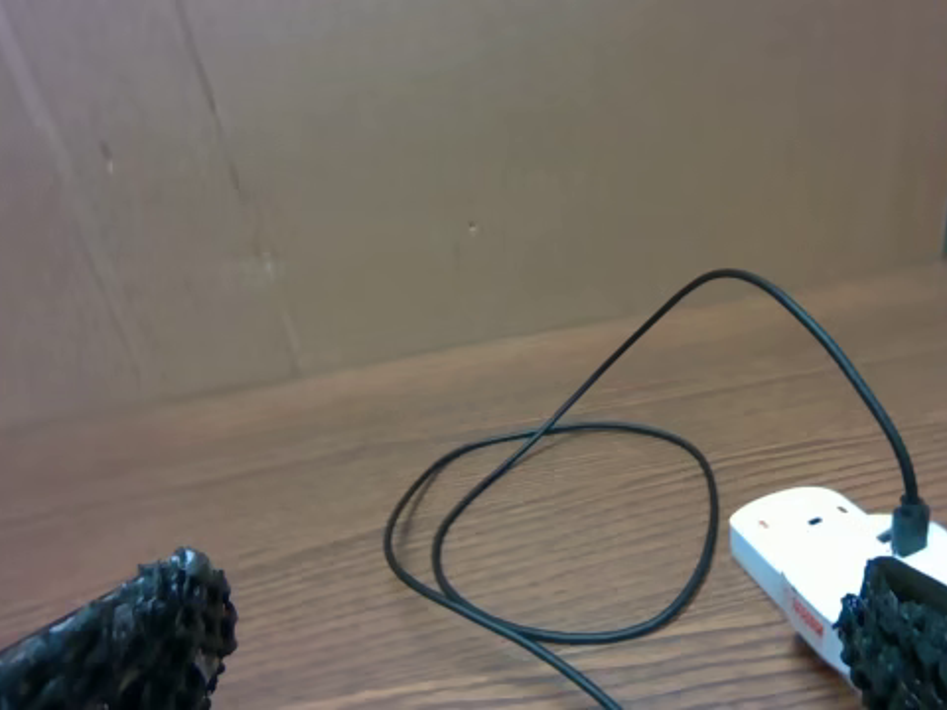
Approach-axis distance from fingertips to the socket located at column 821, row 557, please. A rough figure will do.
131 millimeters or so.
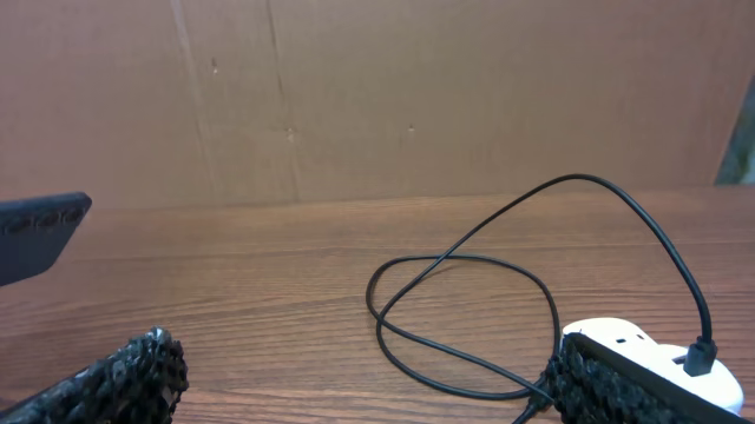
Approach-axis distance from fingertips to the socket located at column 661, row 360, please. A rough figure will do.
107 millimeters or so.
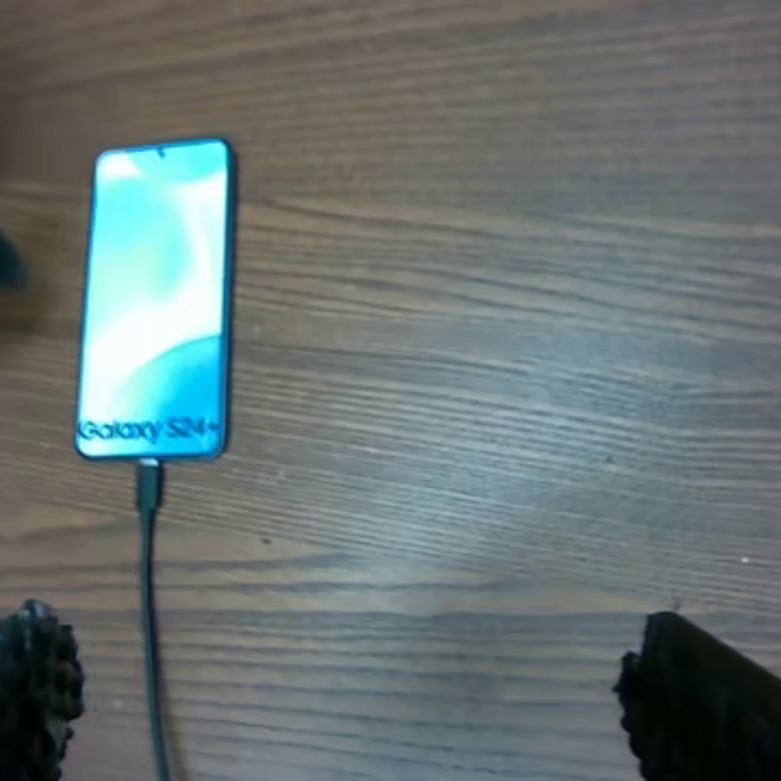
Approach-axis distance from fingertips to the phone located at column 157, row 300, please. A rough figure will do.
253 millimeters or so.
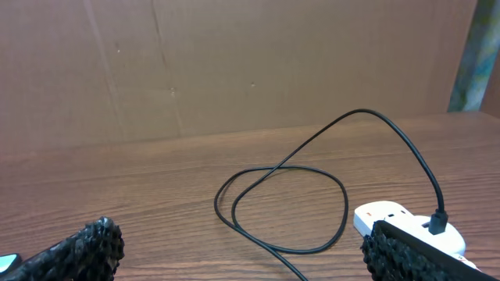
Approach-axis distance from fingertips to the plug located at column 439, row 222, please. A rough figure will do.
105 millimeters or so.
